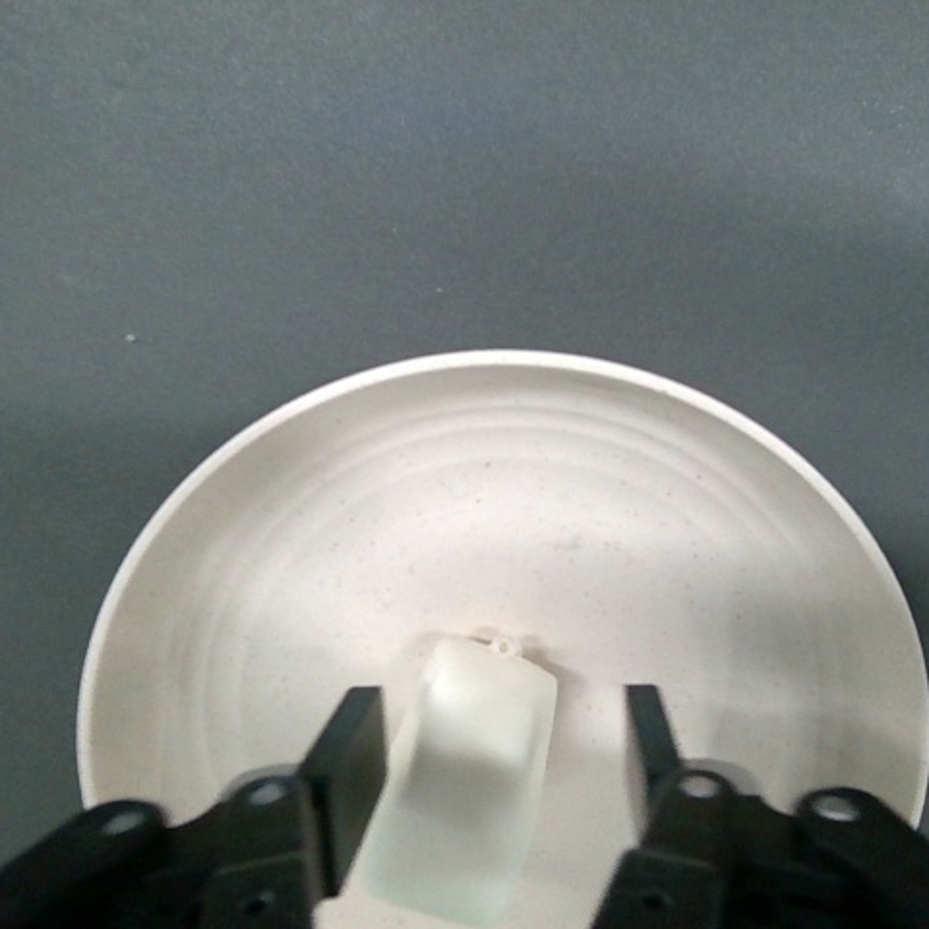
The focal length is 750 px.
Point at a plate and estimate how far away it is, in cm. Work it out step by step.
Position in the image: (581, 508)
Endpoints: (149, 524), (928, 750)
Size in pixels = sqrt((928 - 149)**2 + (750 - 524)**2) = 811 px
Physical size ~ 18.4 cm
Distance from the camera = focal length * physical size / size in pixels = 750 * 18.4 / 811 = 17.0 cm
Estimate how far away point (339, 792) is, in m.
0.128
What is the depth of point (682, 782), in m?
0.117
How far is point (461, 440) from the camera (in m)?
0.177
